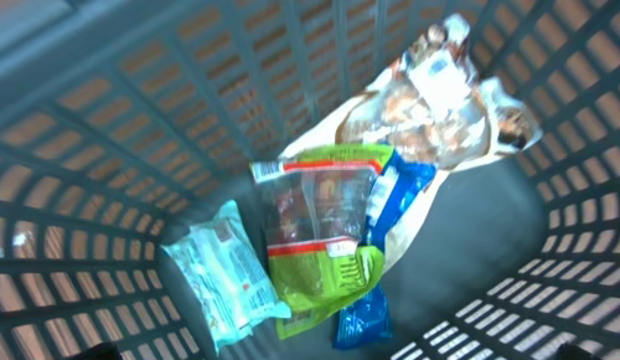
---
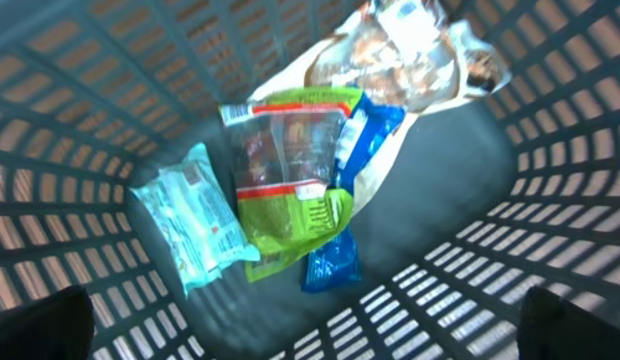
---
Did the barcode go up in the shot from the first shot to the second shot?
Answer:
Yes
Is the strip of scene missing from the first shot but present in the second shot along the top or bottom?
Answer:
Bottom
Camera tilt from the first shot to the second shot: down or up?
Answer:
Down
